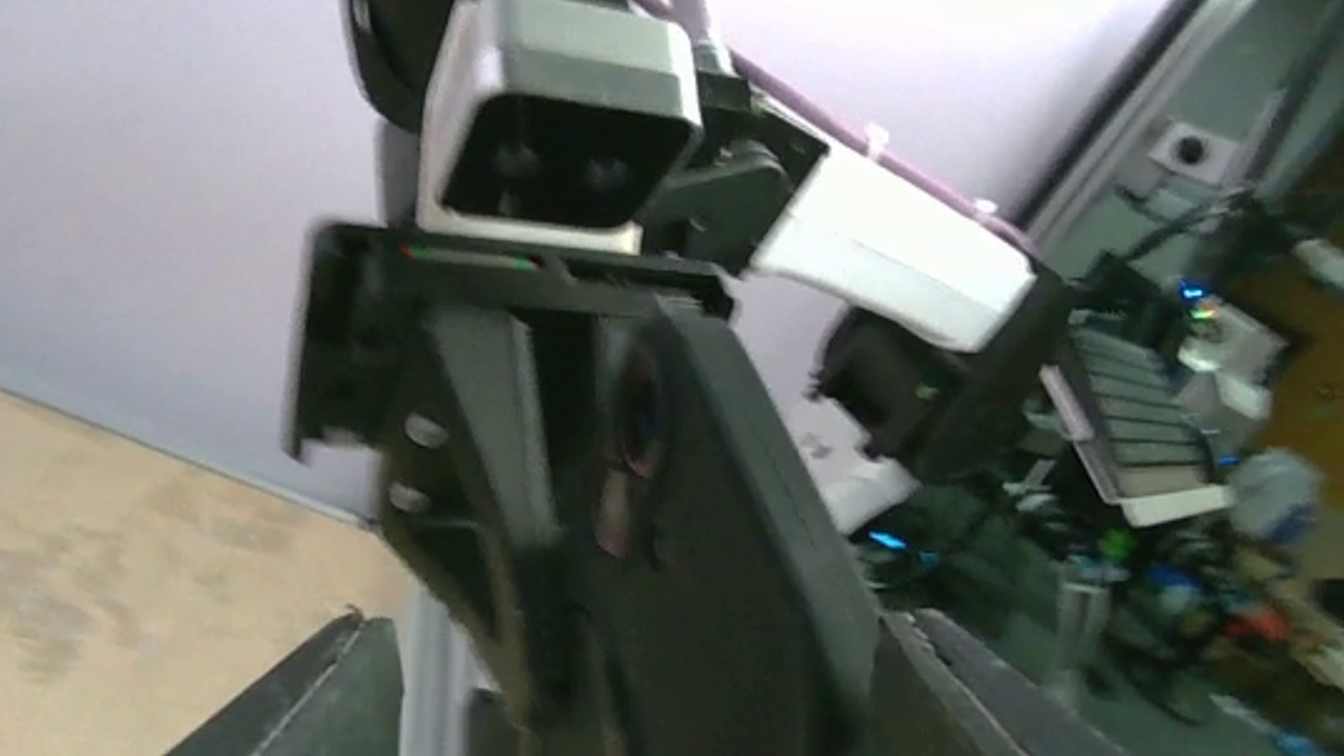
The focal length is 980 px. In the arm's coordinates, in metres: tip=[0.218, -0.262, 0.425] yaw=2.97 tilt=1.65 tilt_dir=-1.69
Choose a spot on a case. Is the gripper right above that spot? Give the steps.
Case: at (744, 572)
Going straight down, the gripper lands: below the image
Gap right in the image ≈ 0.013 m
Gap up in the image ≈ 0.019 m
Image right, in the arm's axes = (cos(yaw), sin(yaw)) = (cos(2.97), sin(2.97)) = (-0.985, 0.171)
Image up, in the arm's axes = (-sin(yaw), cos(yaw)) = (-0.171, -0.985)
Move = gap right × image right + gap up × image up = 0.013 × (-0.985, 0.171) + 0.019 × (-0.171, -0.985) = (-0.016, -0.016) m
New position = tip + move = (0.218, -0.262) + (-0.016, -0.016) = (0.202, -0.278) m
Length of the move = √((-0.016)² + (-0.016)²) = 0.023 m
Lined up (within 0.02 m)? 0.023 ≥ 0.02, so no
